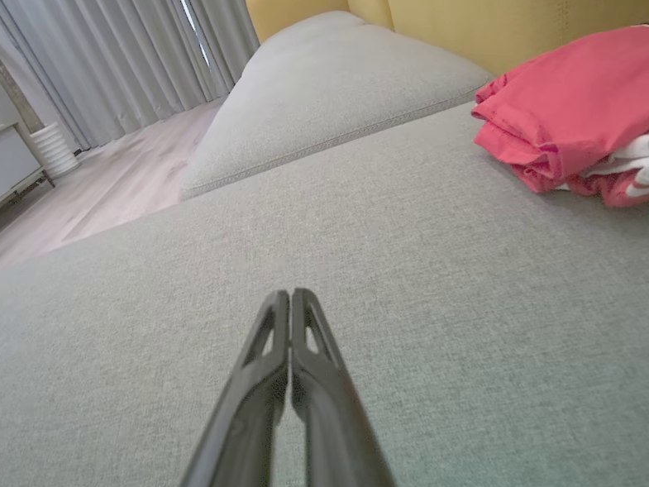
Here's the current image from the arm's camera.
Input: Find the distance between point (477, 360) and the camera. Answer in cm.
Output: 17.9
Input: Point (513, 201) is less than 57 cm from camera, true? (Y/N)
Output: Y
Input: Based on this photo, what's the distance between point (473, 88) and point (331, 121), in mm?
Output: 205
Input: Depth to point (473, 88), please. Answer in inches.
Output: 24.2
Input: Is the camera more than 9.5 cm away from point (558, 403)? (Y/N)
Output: Y
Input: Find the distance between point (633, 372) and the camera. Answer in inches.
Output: 6.3
